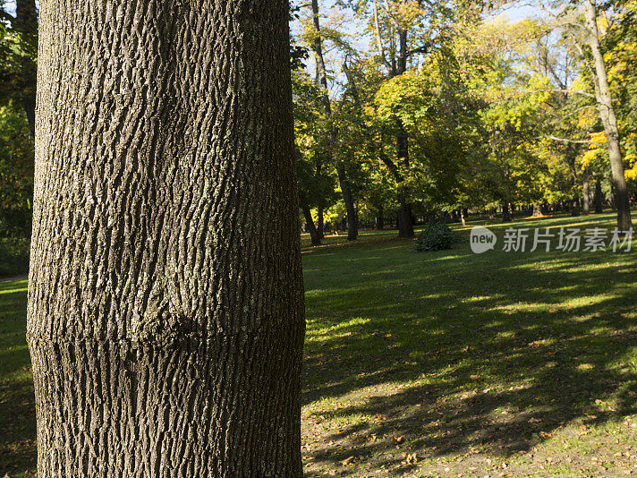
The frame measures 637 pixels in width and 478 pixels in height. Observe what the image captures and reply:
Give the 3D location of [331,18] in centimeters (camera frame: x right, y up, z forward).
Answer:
(86, 1470, 3308)

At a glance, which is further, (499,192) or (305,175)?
(499,192)

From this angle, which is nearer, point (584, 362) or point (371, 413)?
point (371, 413)

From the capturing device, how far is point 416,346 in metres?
7.98

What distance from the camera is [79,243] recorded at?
6.10 ft

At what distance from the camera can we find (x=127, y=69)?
6.01 ft

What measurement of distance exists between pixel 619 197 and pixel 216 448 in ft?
73.1

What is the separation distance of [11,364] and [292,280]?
28.1 feet

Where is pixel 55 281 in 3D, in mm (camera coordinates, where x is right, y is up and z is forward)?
(-1012, -164, 1894)

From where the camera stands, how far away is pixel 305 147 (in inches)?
1206

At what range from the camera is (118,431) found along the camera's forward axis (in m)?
1.87

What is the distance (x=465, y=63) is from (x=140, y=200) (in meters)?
28.6

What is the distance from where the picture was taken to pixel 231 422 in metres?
1.88

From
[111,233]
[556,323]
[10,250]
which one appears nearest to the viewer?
[111,233]

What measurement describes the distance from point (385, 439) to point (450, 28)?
2762 cm

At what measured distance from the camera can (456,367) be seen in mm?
6900

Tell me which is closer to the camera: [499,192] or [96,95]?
[96,95]

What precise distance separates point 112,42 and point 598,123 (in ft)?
98.7

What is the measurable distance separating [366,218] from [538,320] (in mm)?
48643

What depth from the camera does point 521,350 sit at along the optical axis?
7382mm

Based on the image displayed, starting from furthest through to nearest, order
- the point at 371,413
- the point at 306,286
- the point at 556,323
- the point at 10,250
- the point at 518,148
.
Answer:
the point at 518,148, the point at 10,250, the point at 306,286, the point at 556,323, the point at 371,413

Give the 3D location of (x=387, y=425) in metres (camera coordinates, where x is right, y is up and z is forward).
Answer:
(0.74, -1.99, 5.30)

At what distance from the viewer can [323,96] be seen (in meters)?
28.7
